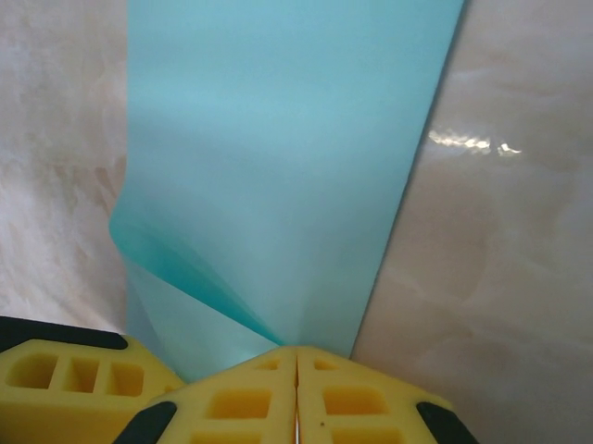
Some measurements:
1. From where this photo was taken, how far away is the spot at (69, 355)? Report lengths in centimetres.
10.3 cm.
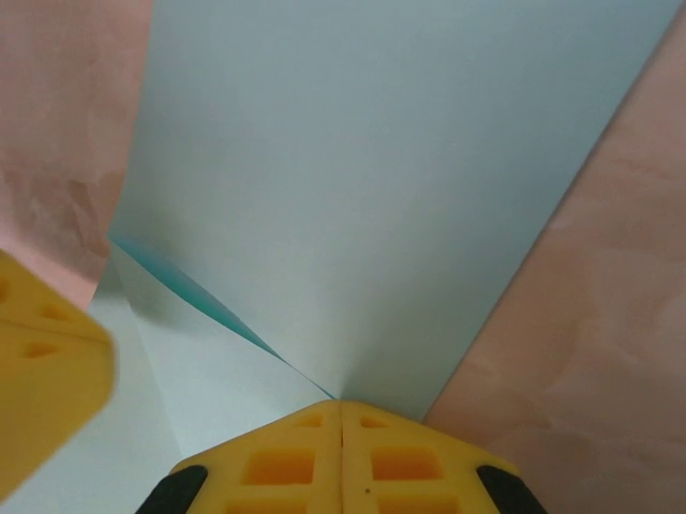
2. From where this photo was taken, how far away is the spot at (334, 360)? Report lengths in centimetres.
9.1 cm.
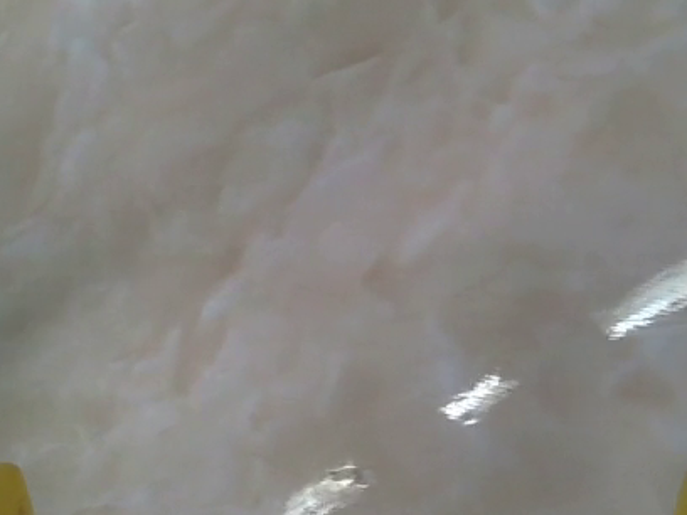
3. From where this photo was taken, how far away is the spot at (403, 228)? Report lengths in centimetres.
19.8 cm.
